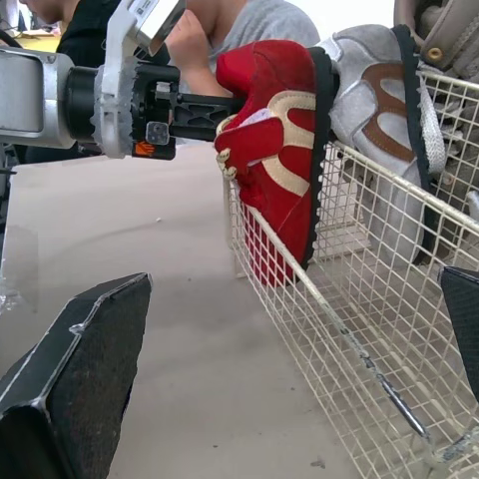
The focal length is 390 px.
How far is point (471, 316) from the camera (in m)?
0.09
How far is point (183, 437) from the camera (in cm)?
23.0
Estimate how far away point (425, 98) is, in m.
0.25
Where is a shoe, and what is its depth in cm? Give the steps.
Position in the image: (271, 145)
Opposite edges: (214, 144), (323, 158)
Apparent size = √((323 - 214)² + (158 - 144)²) = 110 px
True size ≈ 6.8 cm
Distance from the camera = focal length · true size / apparent size = 390 · 6.8 / 110 = 24.1 cm
